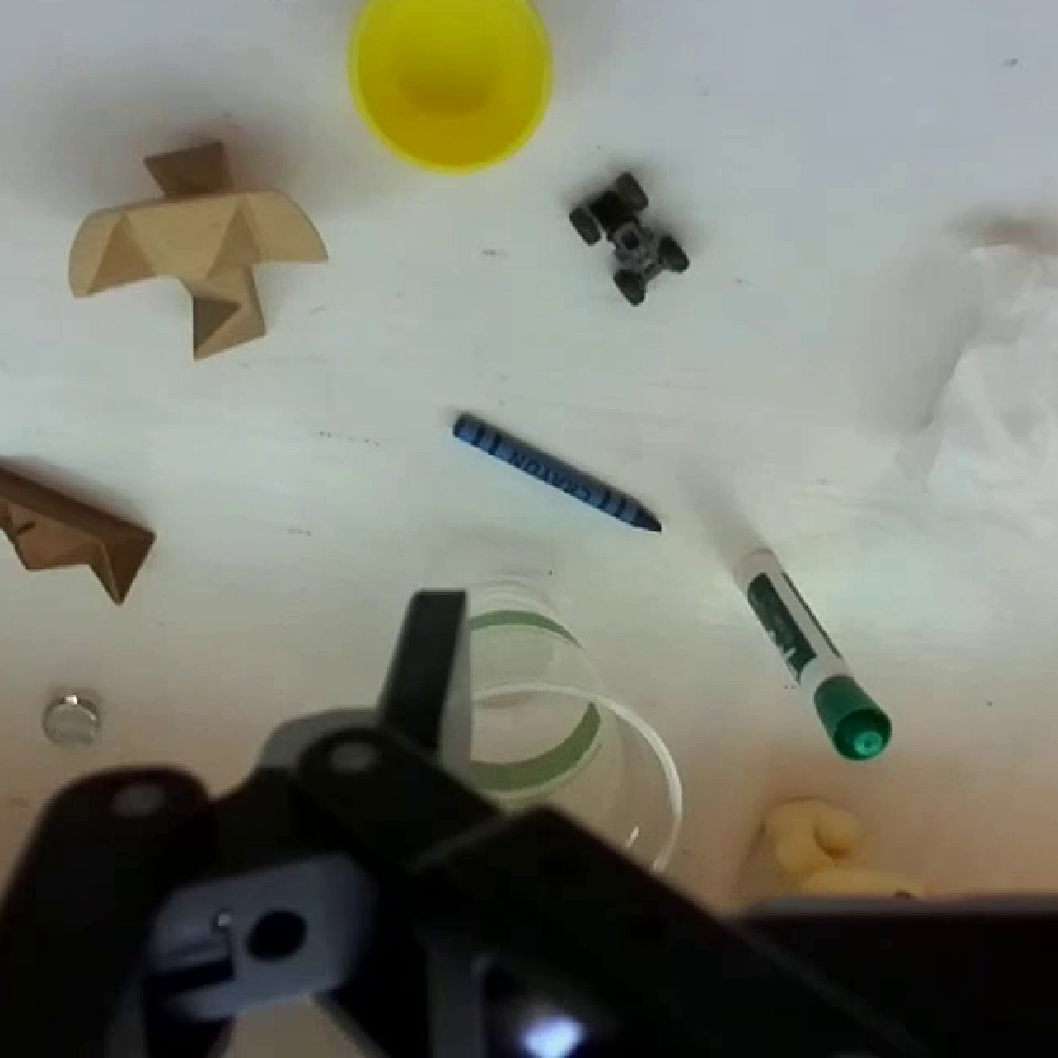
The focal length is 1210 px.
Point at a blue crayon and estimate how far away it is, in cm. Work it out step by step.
Location: (472, 429)
Opposite edges: (455, 422), (661, 527)
Apparent size = sqrt((661 - 455)^2 + (527 - 422)^2) = 231 px
Physical size ≈ 8.4 cm
Depth = focal length * physical size / apparent size = 1210 * 8.4 / 231 = 44.0 cm
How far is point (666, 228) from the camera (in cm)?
40.7
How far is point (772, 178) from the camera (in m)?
0.406
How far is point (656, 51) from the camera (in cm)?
38.7
